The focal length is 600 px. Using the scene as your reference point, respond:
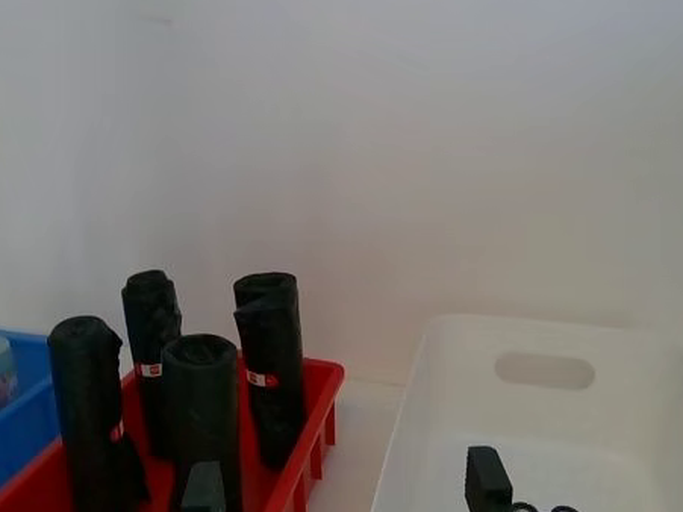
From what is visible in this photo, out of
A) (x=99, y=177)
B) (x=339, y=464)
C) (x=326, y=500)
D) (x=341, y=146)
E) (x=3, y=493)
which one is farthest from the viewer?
(x=99, y=177)

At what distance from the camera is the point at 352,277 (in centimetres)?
58.8

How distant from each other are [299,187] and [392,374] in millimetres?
214

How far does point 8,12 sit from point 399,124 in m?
0.401

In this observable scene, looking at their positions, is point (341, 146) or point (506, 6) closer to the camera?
point (506, 6)

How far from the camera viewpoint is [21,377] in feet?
1.824

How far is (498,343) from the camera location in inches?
19.47

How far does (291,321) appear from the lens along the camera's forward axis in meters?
0.438

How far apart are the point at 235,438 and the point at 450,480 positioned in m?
0.196

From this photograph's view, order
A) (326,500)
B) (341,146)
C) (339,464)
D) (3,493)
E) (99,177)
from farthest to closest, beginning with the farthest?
(99,177) > (341,146) > (339,464) > (326,500) > (3,493)

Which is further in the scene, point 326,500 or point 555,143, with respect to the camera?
point 555,143

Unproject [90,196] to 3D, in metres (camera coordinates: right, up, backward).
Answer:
(-0.268, 0.063, -0.634)

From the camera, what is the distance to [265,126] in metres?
0.560

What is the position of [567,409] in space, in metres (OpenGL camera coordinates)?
(0.188, -0.129, -0.493)

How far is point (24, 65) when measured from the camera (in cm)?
60.2

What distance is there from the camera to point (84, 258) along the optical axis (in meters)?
0.664

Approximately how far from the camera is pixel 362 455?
50.4 centimetres

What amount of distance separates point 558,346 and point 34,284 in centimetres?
58.1

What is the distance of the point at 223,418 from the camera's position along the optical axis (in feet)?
1.114

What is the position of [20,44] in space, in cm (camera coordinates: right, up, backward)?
(-32.0, 21.0, -59.5)

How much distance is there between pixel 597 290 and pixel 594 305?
1.5cm

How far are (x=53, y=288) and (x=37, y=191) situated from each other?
116 mm

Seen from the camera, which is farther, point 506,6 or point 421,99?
point 421,99
